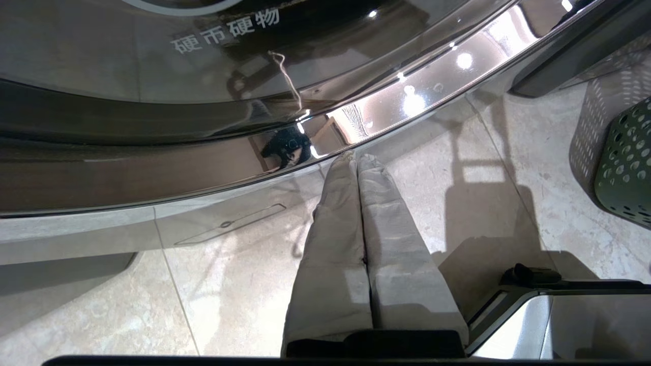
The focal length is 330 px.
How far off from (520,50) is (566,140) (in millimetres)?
546

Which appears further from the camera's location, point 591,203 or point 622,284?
point 591,203

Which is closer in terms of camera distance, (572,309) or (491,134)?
(572,309)

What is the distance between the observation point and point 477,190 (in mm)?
650

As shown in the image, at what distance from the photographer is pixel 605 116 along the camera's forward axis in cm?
67.0

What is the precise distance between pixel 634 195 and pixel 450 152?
29.9 centimetres

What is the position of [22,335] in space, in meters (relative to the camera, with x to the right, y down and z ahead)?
(-0.559, 0.276, 0.612)

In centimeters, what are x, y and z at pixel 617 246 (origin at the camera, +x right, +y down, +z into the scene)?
(55.8, 11.7, 63.5)

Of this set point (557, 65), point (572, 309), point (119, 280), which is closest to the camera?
point (572, 309)

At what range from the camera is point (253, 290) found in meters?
0.618

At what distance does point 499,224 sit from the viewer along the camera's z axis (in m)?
0.640

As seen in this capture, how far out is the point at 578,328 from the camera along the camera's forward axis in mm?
365

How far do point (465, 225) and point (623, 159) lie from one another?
0.287 meters

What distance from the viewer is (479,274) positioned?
625 millimetres

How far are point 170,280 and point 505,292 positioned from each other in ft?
1.837

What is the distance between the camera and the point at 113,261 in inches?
22.28

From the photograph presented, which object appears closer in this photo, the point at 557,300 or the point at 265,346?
the point at 557,300

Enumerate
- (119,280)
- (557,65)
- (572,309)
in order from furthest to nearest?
(119,280), (557,65), (572,309)

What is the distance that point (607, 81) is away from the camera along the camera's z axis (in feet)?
2.230

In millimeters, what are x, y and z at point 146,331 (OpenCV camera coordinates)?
(-332, 269, 612)

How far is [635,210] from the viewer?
56.7 cm

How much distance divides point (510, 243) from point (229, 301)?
1.781 feet

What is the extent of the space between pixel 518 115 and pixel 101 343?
91.4 cm
